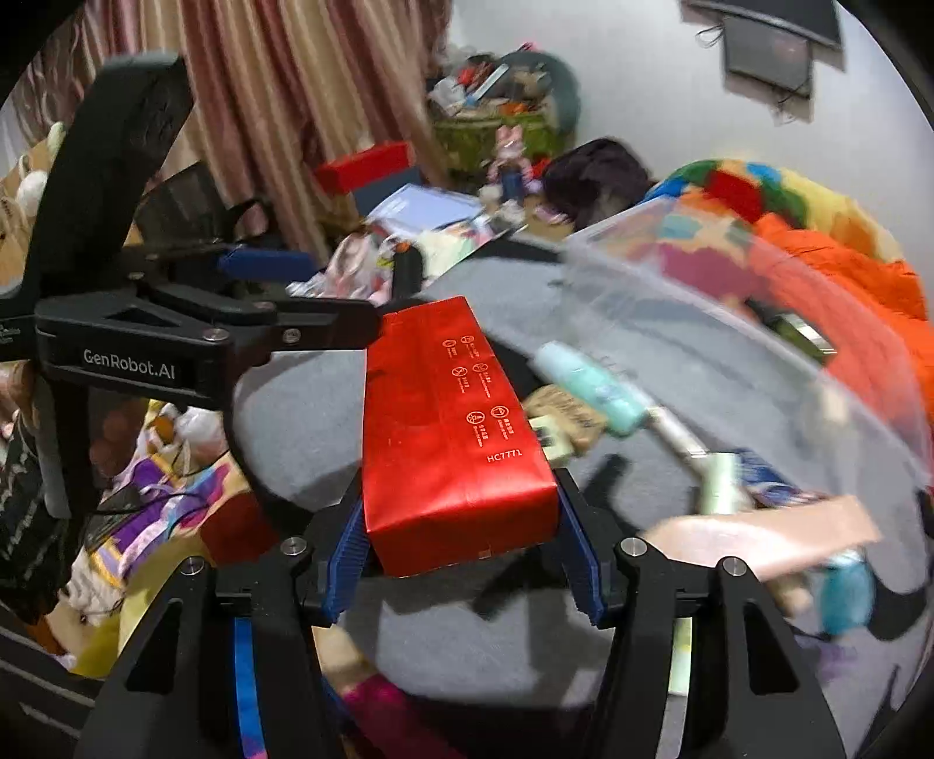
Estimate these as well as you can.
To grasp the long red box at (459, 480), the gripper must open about 5.3 centimeters.
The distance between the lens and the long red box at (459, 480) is 9.8 centimeters.
